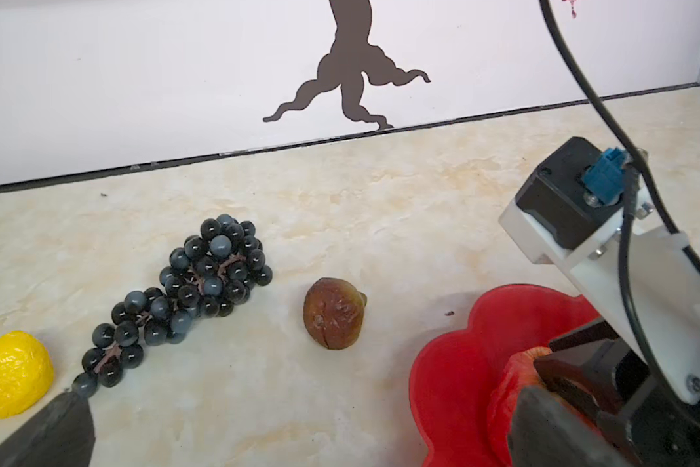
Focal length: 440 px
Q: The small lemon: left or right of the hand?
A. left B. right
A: A
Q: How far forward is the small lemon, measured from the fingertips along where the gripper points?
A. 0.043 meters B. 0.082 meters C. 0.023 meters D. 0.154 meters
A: D
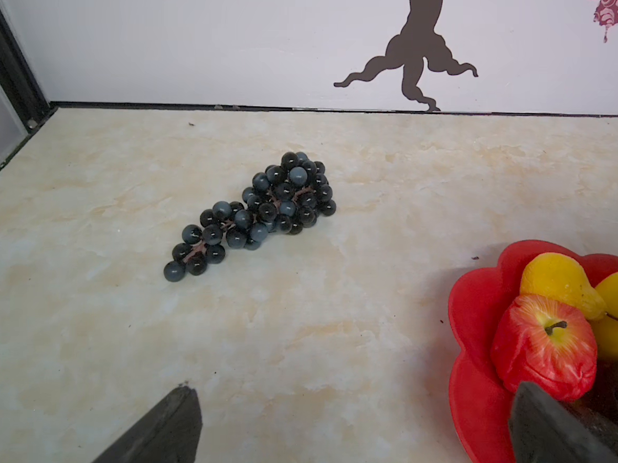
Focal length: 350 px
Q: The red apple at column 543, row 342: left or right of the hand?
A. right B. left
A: A
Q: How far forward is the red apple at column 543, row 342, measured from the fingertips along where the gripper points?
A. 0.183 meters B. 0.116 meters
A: B
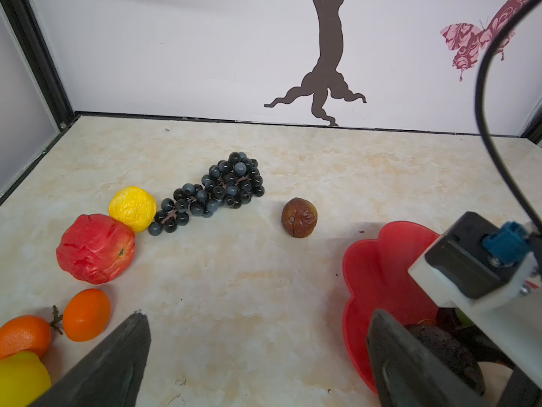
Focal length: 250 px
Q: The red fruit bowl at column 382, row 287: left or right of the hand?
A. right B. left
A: A
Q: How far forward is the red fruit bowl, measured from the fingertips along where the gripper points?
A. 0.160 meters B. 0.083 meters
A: A
